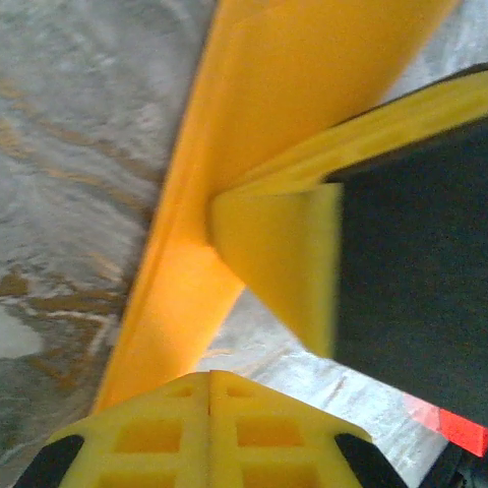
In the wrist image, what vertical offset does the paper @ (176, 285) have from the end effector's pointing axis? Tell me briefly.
The paper @ (176, 285) is 0.8 inches up.
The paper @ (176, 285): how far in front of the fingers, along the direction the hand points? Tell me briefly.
Approximately 0.5 inches.
